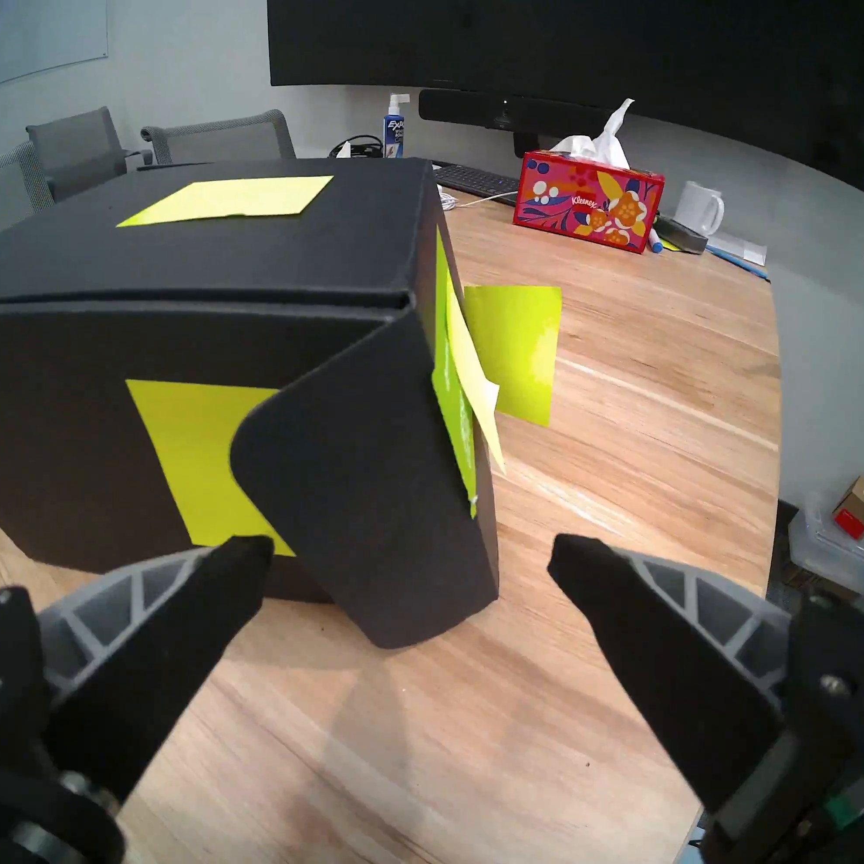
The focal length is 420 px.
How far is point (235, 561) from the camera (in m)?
0.095
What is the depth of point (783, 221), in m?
0.781
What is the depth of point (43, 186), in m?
0.668
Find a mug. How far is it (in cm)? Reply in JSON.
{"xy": [699, 211], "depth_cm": 76.9}
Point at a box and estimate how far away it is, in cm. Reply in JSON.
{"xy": [587, 199], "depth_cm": 64.5}
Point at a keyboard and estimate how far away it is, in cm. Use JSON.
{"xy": [474, 181], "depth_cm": 94.4}
